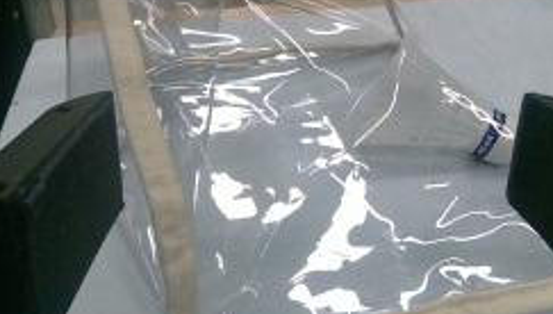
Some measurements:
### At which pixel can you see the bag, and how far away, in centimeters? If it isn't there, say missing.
<294, 121>, 30.7 centimeters

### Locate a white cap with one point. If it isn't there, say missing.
missing

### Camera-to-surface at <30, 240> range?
Around 6.7 centimeters

